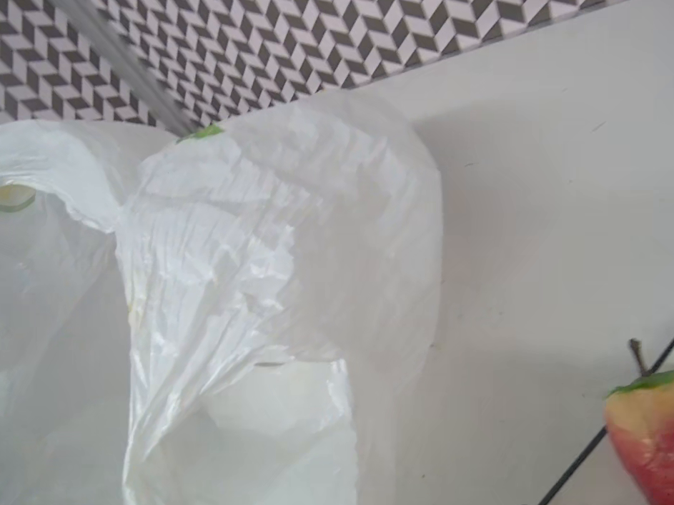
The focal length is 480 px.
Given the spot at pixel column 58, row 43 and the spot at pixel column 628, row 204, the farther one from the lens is the spot at pixel column 58, row 43.
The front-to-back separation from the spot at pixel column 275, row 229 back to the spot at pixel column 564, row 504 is 9 cm.
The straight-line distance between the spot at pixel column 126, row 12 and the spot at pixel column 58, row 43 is 12 cm.
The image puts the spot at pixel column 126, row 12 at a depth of 67 cm.
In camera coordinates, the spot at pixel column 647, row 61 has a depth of 44 cm.
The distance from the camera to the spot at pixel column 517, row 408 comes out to 30 cm.
